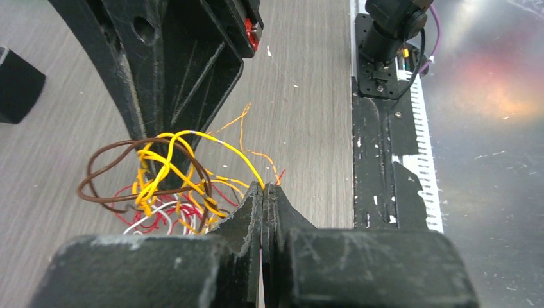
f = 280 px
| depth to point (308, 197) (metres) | 0.40 |
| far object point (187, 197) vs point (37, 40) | point (37, 40) |
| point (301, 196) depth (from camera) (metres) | 0.40 |
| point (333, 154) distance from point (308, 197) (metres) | 0.08 |
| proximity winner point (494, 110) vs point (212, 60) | point (212, 60) |
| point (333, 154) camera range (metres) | 0.43 |
